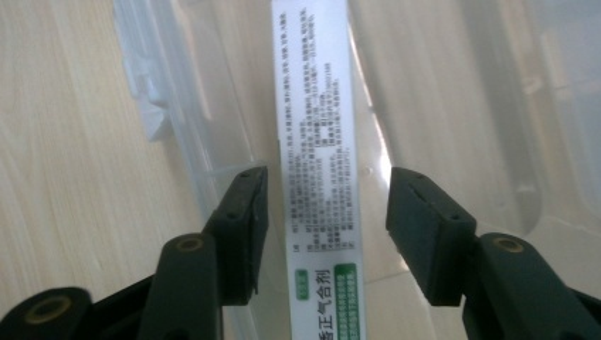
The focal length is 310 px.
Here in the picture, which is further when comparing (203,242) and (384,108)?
(384,108)

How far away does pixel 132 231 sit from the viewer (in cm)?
20.8

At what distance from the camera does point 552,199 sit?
7.93 inches

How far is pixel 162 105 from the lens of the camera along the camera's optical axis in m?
0.196

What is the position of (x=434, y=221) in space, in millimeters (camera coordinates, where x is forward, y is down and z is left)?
(73, 12, -32)

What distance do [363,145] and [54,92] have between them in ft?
0.690

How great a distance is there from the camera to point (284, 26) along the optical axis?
0.105 m

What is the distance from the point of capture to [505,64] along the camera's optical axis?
0.645 ft

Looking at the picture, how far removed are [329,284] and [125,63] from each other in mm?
176

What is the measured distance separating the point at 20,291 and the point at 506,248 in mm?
289

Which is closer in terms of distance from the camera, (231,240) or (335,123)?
(231,240)

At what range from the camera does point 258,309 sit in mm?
209

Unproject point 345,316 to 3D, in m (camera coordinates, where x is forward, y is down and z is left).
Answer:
(0.109, 0.052, -0.016)

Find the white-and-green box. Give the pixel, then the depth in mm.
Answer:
(316, 142), 107 mm

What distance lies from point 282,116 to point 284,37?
0.089 ft

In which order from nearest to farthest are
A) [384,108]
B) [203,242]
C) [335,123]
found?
1. [203,242]
2. [335,123]
3. [384,108]

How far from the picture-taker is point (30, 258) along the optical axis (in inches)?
8.34

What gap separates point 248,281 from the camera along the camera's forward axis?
7.5 cm
